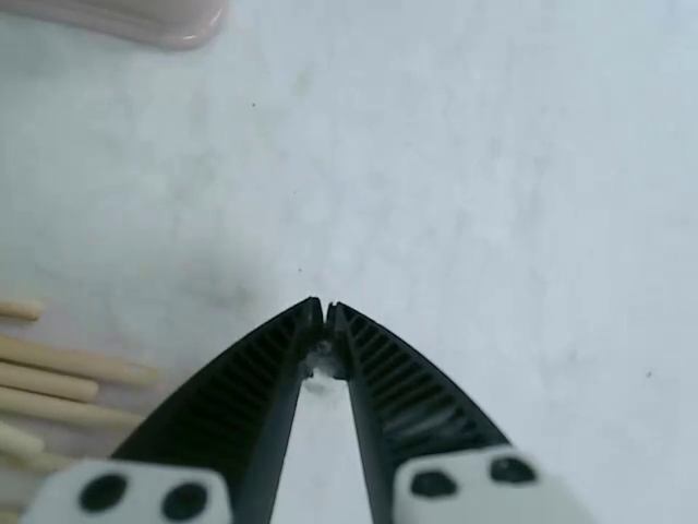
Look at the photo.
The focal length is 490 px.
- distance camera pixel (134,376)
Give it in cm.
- ~16.3 centimetres.
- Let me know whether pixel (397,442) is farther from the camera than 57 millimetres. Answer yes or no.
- Yes.
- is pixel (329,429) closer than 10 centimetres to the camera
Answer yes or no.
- No.
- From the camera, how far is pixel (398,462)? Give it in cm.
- ~8.4 centimetres.
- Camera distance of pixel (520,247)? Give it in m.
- ~0.221 metres.
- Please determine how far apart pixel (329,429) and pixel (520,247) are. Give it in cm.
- ~11.5 centimetres.
